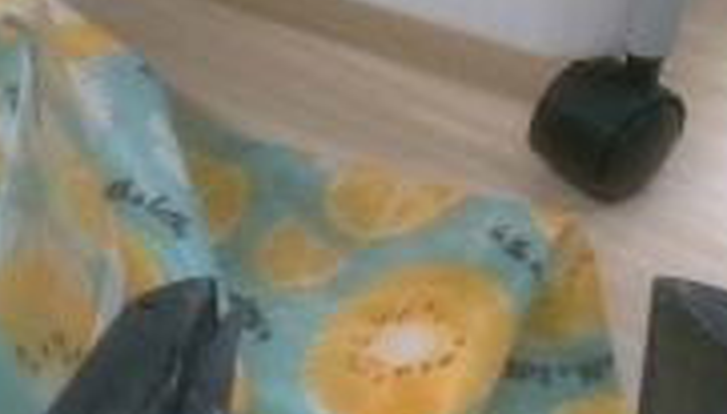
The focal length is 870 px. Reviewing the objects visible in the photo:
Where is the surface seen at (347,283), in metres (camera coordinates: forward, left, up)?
(0.207, 0.004, -0.018)

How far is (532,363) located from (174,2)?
0.22 metres

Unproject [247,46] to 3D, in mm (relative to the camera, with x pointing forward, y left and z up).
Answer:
(325, 43, 58)

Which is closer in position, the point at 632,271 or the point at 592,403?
the point at 592,403

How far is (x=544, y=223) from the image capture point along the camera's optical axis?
197 millimetres

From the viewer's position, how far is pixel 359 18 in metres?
0.33

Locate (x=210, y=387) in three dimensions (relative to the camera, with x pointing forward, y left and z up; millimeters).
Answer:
(91, 16, -19)

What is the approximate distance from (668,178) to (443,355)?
11.8 cm

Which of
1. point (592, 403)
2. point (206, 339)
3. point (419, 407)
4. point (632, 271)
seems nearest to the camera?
point (206, 339)

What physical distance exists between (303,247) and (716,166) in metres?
0.13

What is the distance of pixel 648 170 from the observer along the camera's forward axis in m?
0.25

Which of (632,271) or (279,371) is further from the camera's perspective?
(632,271)

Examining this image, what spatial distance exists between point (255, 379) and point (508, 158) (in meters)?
0.12

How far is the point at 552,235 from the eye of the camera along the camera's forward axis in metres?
0.20

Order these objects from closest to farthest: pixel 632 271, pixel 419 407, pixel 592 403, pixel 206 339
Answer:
pixel 206 339 < pixel 419 407 < pixel 592 403 < pixel 632 271

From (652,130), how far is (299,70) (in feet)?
0.42

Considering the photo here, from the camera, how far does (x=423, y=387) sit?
6.70 inches

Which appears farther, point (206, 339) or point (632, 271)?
point (632, 271)

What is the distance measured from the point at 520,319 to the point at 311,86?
14.9 cm

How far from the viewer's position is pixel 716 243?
24.0 centimetres

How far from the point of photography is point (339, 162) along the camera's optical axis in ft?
0.80

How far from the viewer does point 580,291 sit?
0.21m

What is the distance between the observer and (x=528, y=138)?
25.8cm
